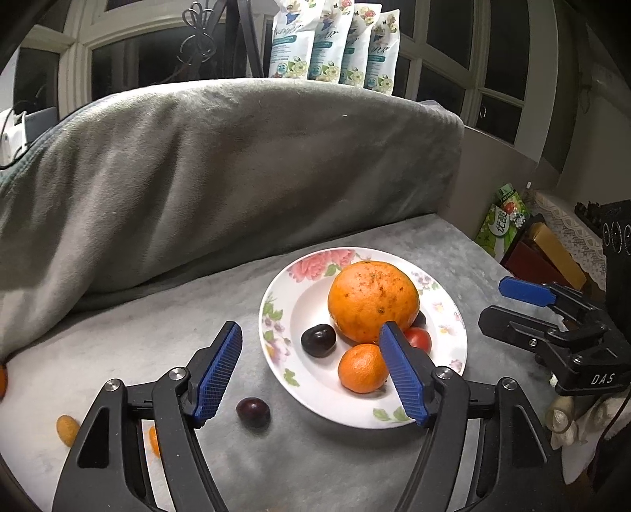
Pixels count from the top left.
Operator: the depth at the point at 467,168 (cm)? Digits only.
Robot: 40.3
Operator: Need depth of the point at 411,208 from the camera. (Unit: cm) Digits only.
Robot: 36.0
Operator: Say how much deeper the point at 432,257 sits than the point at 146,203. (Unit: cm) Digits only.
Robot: 13.7
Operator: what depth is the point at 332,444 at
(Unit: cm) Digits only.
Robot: 13.3
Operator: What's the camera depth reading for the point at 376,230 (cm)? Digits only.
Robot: 34.0
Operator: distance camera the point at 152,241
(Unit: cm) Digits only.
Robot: 18.9
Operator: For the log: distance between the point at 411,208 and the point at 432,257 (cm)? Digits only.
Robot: 9.8
